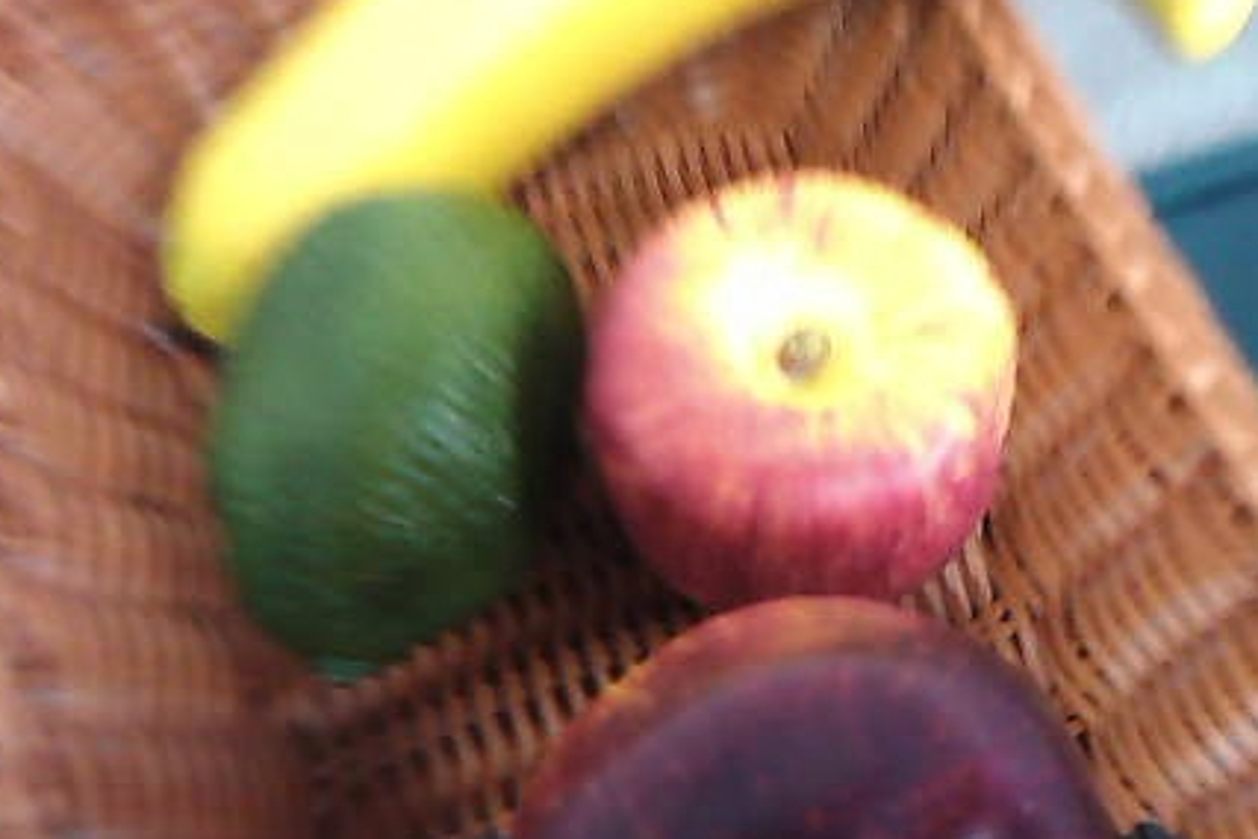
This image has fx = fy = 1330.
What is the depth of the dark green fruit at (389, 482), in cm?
21.6
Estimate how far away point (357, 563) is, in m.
0.205
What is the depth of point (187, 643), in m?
0.220
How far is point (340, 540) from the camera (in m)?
0.205
